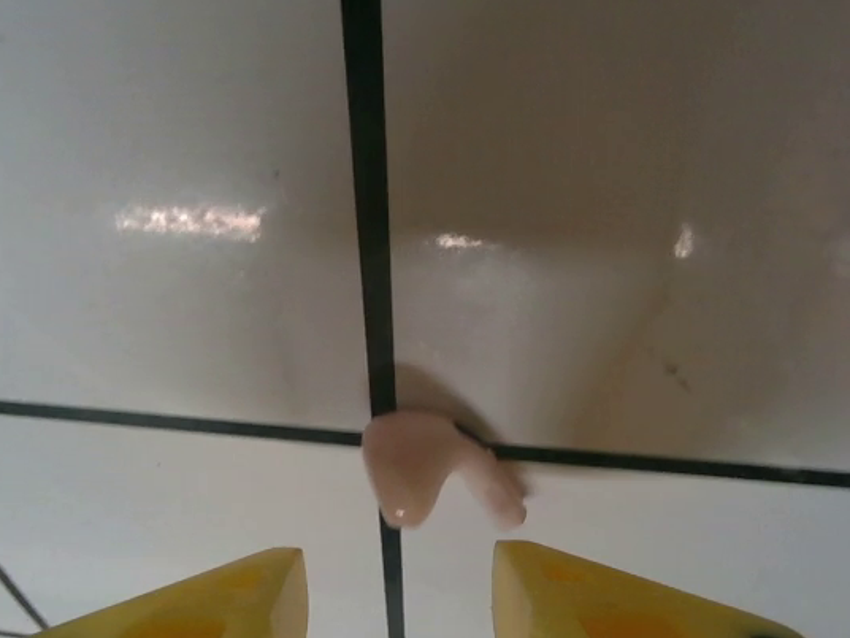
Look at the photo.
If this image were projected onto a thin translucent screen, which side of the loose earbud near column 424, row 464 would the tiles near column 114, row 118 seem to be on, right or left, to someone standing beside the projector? left
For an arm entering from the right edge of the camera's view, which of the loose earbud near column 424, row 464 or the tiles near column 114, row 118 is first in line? the loose earbud
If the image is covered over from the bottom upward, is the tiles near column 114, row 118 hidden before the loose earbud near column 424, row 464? no
